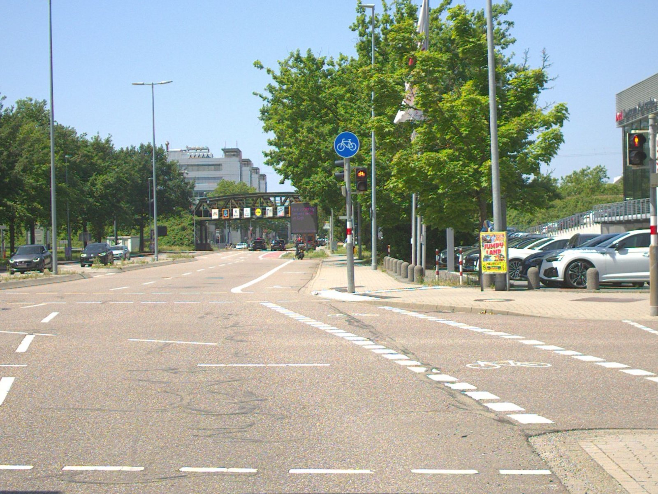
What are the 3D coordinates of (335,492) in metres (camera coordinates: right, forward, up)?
(0.04, 8.03, -1.39)

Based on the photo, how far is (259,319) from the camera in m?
23.1

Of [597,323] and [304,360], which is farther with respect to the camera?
[597,323]

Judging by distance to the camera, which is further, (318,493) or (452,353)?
(452,353)

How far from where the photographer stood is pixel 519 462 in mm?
9033

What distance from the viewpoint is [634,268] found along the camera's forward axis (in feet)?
106

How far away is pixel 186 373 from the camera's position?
562 inches

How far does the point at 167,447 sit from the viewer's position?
956 centimetres

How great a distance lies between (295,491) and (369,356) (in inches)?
318

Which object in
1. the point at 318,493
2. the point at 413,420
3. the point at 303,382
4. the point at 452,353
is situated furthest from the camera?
the point at 452,353

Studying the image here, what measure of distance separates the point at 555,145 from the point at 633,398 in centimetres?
2062

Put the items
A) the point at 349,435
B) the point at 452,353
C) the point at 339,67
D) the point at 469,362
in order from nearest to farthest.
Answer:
the point at 349,435, the point at 469,362, the point at 452,353, the point at 339,67

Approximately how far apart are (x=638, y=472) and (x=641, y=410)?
115 inches

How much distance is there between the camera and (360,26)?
65785mm

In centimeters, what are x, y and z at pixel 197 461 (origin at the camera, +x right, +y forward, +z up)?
(-84, 907, -137)

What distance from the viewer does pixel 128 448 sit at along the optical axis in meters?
9.51

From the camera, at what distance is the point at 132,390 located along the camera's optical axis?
41.9 feet

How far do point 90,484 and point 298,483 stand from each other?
120cm

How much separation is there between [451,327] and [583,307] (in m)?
5.00

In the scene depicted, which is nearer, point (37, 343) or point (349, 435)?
point (349, 435)

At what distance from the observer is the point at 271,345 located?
17.7m

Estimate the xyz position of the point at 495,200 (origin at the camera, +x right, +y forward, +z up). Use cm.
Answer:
(407, 3440, 112)

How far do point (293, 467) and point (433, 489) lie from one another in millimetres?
1087
